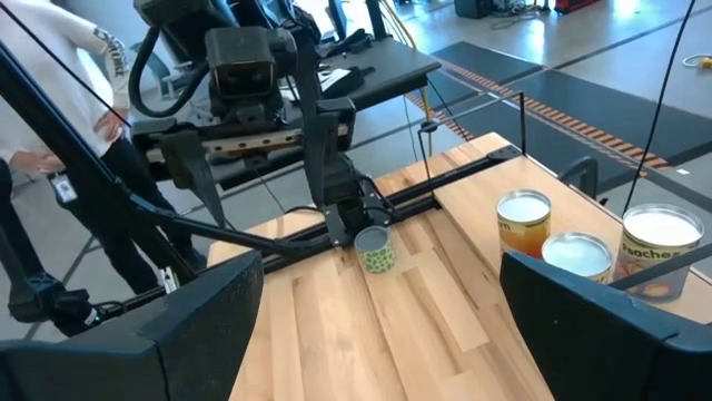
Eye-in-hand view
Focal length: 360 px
### Which of the green dotted can seen at <374, 248> or the carried can seen at <574, 251> could a straight wire from the camera reach using the shorter length? Return JSON.
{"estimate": "the carried can"}

### If a robot cleared objects in order of distance from the camera, farthest first, would the green dotted can seen at <374, 248> be cleared before the carried can seen at <574, 251>? Return JSON.
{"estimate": "yes"}

### If I'm looking into the lens and want the carried can seen at <574, 251> moved next to the green dotted can seen at <374, 248>, do I move it to my left or right? Return JSON.
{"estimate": "right"}

### Suppose the carried can seen at <574, 251> gets towed away from the green dotted can seen at <374, 248>. Which side of the carried can seen at <574, 251> is at the back, right or left? Return JSON.
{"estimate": "left"}

